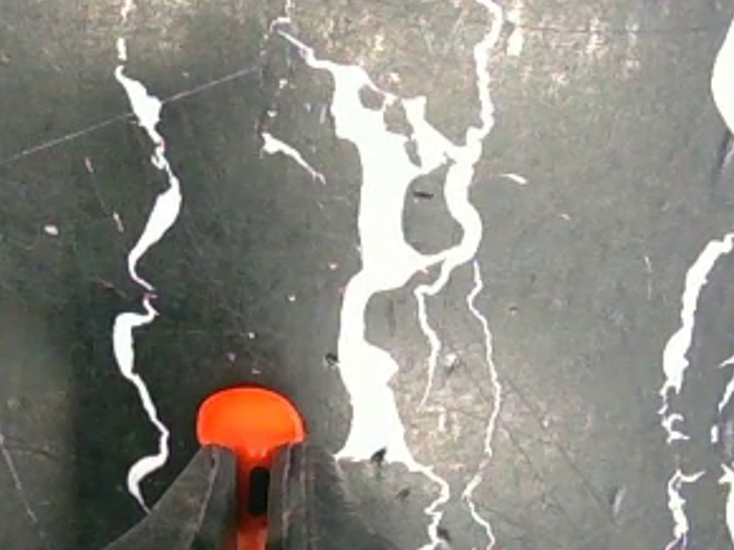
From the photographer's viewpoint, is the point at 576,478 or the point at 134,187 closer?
the point at 134,187

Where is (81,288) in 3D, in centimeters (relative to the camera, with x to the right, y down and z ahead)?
(-4.4, 0.2, 15.1)

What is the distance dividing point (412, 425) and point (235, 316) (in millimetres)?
34

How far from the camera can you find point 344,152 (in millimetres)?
153

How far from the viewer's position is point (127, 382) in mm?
154

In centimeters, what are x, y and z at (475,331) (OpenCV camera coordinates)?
(1.7, 0.9, 16.1)

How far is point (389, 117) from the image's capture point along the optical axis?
153 millimetres

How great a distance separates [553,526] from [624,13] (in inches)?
3.31

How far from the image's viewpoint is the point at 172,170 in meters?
0.149

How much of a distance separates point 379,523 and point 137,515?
40 millimetres

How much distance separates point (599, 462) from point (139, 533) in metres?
0.093

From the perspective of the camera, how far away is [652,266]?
0.164m

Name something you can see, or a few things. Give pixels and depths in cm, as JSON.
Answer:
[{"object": "black marbled table", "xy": [639, 114], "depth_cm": 15.9}, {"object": "tiny red earbud", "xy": [248, 415], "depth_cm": 15.0}]

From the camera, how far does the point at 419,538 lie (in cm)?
16.7

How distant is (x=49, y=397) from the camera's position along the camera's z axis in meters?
0.153

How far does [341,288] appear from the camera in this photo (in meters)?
0.157
